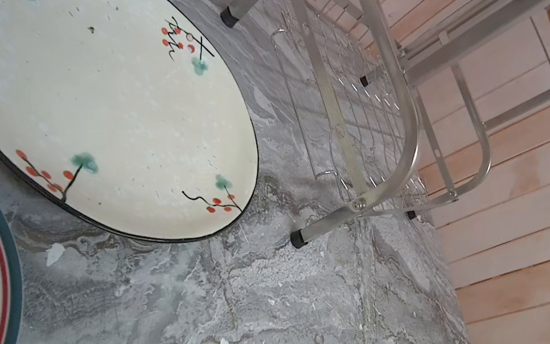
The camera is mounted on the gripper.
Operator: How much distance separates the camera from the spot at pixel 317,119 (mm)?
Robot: 498mm
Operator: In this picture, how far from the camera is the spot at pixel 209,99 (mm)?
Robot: 347mm
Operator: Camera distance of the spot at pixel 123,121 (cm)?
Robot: 27.9cm
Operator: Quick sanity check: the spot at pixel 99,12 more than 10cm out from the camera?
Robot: Yes
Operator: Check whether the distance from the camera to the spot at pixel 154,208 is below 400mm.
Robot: Yes
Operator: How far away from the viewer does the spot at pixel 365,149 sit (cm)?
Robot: 56.8cm
